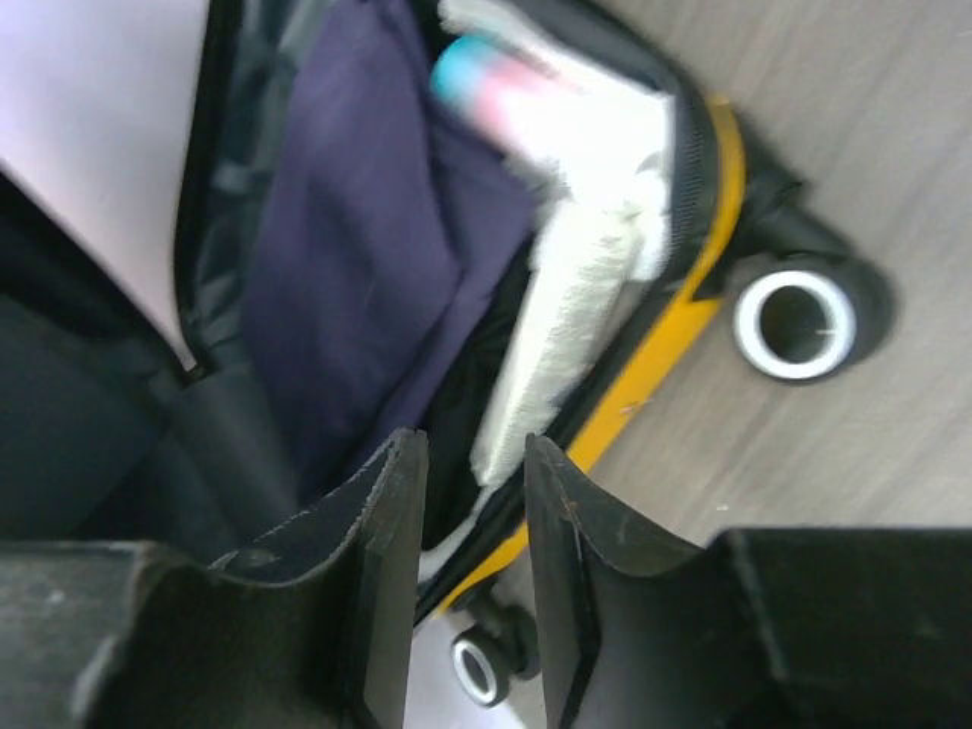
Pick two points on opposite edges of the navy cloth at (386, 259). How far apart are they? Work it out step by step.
Real size ≈ 27.5 cm
Opposite edges: (332, 484), (427, 92)
Size in the image = √((427 - 332)² + (484 - 92)²) = 403 px
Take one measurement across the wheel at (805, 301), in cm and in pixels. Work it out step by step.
Real size ≈ 5.0 cm
Opposite edges: (782, 261), (843, 368)
Size in the image = √((843 - 782)² + (368 - 261)²) = 123 px
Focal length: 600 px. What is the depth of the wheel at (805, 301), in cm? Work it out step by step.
Depth = focal length × real size / size in the image = 600 × 5.0 / 123 = 24.4 cm
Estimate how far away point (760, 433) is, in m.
0.308
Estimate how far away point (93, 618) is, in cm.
3.1
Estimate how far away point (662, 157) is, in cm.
25.9
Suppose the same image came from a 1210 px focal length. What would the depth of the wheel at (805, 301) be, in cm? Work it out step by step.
Depth = focal length × real size / size in the image = 1210 × 5.0 / 123 = 49.2 cm
